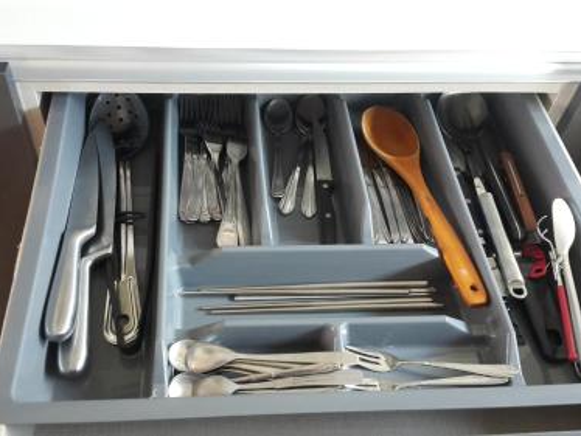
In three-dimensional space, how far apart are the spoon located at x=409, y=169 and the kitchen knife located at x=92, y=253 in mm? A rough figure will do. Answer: 335
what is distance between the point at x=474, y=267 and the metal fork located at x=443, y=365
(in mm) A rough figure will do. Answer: 106
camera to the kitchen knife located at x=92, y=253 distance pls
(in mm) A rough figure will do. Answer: 915
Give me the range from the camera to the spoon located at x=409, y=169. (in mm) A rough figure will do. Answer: 1028
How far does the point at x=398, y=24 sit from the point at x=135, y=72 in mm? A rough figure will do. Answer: 247
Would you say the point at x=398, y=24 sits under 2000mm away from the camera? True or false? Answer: True.
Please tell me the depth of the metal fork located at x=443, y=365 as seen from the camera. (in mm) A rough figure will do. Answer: 872
